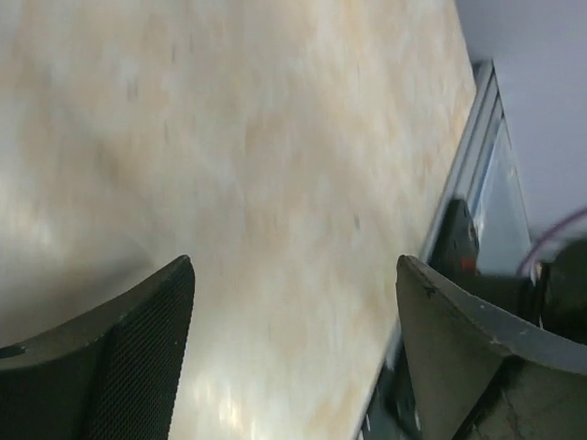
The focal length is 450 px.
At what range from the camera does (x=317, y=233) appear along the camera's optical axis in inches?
9.24

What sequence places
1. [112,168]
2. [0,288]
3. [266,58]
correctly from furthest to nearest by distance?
[266,58] > [112,168] > [0,288]

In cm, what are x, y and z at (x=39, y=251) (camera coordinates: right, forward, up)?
(-7.1, 12.6, -0.9)

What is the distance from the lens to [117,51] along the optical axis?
145 mm

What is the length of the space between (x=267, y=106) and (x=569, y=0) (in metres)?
0.406

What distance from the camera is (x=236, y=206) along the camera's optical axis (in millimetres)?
187

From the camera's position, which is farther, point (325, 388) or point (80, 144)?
point (325, 388)

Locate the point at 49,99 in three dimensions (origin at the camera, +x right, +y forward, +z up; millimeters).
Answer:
(-70, 128, 35)

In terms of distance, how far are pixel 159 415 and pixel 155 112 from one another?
0.097m

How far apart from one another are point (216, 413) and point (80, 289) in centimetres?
7.7

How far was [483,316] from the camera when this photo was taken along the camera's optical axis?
94 millimetres

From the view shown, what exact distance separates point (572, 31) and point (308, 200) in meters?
0.408

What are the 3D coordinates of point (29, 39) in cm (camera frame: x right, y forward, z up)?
(-7.3, 12.3, 5.0)

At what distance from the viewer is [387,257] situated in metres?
0.300

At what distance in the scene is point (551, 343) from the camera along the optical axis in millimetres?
80

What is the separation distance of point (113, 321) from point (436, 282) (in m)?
0.078

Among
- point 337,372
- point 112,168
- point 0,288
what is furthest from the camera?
point 337,372

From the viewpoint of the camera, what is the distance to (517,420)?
69 millimetres

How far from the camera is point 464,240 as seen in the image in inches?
15.55

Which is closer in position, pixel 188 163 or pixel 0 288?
pixel 0 288

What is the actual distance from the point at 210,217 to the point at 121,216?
38 mm

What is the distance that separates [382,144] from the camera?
0.964ft
